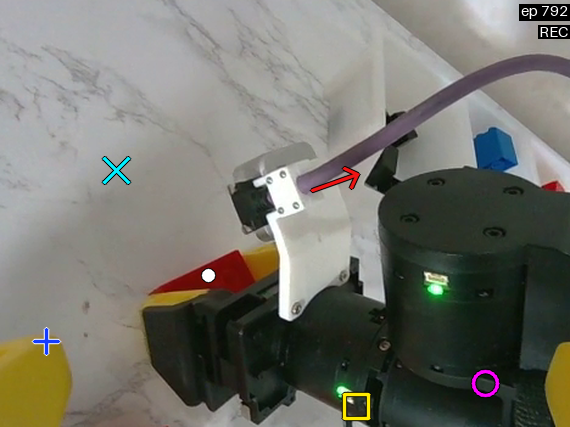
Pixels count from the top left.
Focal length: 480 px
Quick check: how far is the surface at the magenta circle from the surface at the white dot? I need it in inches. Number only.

7.3

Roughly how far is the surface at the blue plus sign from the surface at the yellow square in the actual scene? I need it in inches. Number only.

6.1

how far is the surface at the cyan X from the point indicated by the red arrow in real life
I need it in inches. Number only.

7.2

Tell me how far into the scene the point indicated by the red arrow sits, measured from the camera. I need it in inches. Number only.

15.2

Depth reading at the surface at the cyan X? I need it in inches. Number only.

12.7

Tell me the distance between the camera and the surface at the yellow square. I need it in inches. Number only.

8.2

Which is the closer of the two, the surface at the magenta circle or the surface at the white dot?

surface at the magenta circle

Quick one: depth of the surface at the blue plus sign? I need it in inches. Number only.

3.5

